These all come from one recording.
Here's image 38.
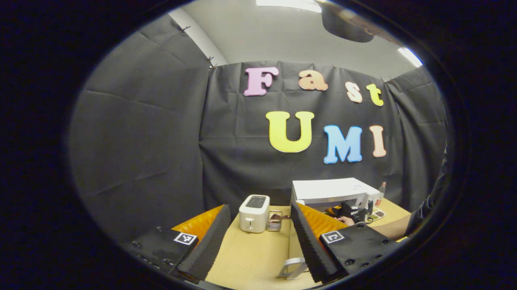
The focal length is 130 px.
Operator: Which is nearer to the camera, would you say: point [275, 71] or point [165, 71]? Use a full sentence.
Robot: Measured from the camera, the closer of point [275, 71] and point [165, 71] is point [165, 71].
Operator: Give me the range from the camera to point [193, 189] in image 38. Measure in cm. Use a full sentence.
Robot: Point [193, 189] in image 38 appears at a camera distance of 75.2 cm.
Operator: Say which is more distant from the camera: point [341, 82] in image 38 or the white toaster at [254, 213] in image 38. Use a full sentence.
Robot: Between the white toaster at [254, 213] in image 38 and point [341, 82] in image 38, the one that lies farther from the camera is point [341, 82] in image 38.
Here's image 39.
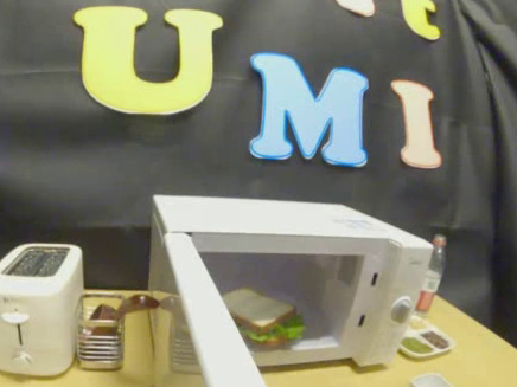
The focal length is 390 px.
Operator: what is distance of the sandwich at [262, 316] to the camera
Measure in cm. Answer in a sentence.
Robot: The camera's distance to the sandwich at [262, 316] comes out to 64.8 cm.
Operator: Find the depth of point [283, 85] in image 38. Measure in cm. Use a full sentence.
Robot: Point [283, 85] in image 38 appears at a camera distance of 93.0 cm.
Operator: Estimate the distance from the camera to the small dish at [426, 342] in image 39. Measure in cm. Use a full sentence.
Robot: From the lens, the small dish at [426, 342] in image 39 is about 75.0 cm away.
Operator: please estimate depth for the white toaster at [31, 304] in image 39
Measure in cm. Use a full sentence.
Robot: The white toaster at [31, 304] in image 39 lies at roughly 41.8 cm from the camera.
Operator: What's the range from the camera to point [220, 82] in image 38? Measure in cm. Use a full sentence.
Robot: The picture puts point [220, 82] in image 38 at a depth of 95.2 cm.
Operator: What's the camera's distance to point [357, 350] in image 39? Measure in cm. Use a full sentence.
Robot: The distance between the lens and point [357, 350] in image 39 is 63.8 cm.
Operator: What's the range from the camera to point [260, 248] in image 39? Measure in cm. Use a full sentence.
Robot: From the lens, point [260, 248] in image 39 is about 51.4 cm away.
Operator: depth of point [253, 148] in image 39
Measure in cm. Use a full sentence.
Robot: Point [253, 148] in image 39 has a depth from the camera of 95.6 cm.
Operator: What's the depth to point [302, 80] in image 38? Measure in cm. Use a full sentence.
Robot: Point [302, 80] in image 38 lies at roughly 90.8 cm from the camera.
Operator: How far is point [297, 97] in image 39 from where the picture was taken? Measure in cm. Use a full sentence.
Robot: Along the camera's viewing axis, point [297, 97] in image 39 is 99.0 cm out.
